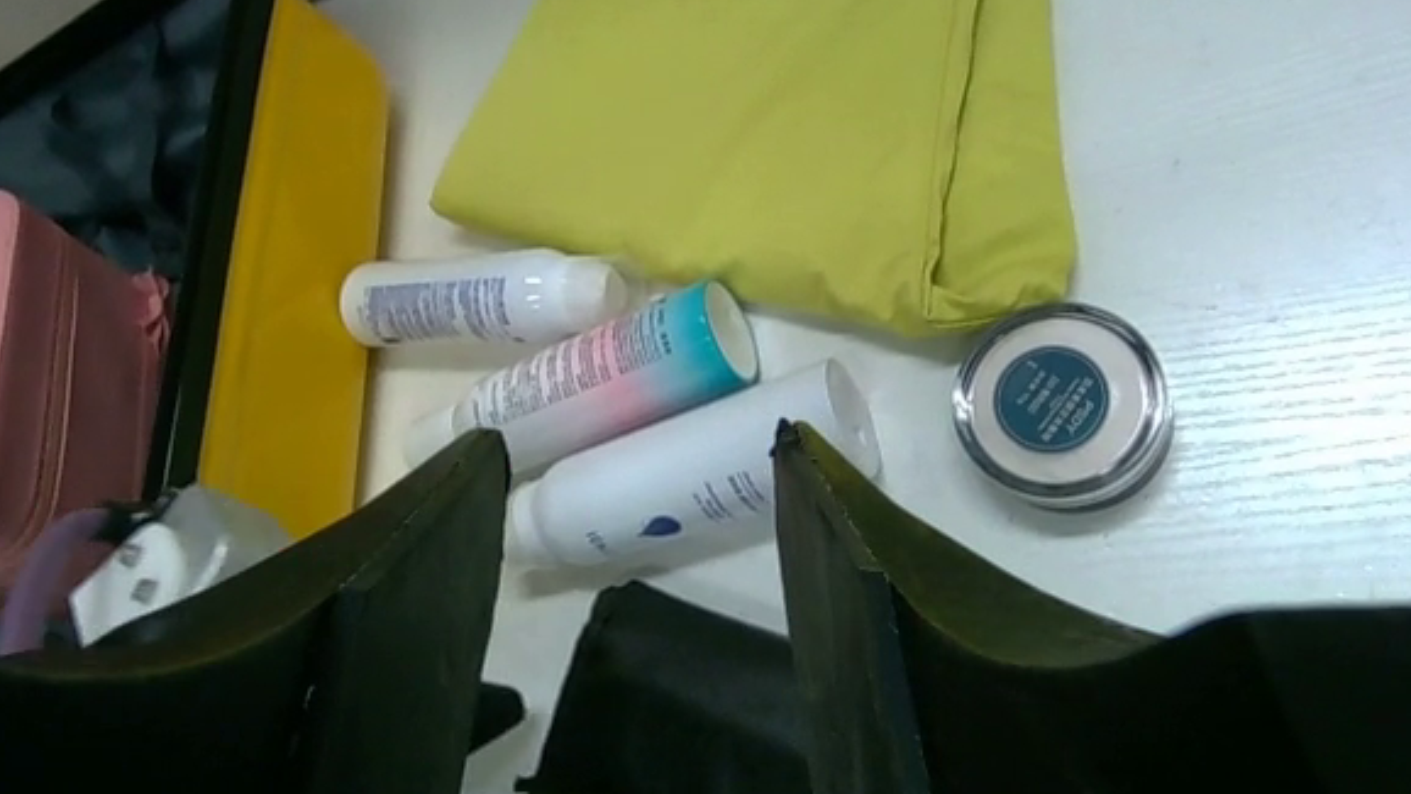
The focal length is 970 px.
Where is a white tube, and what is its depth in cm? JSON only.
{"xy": [694, 472], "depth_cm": 34.1}
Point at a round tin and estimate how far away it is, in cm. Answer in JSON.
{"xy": [1063, 411], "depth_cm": 29.6}
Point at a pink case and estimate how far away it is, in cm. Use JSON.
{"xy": [25, 343], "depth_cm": 46.6}
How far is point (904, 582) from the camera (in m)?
0.084
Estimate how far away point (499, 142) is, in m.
0.478
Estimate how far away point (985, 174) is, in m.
0.353
